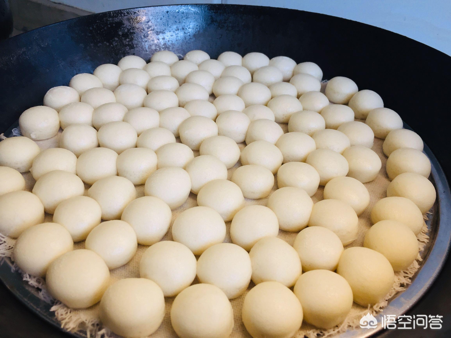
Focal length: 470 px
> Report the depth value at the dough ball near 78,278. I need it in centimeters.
40.3
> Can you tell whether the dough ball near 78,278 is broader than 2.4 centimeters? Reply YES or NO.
YES
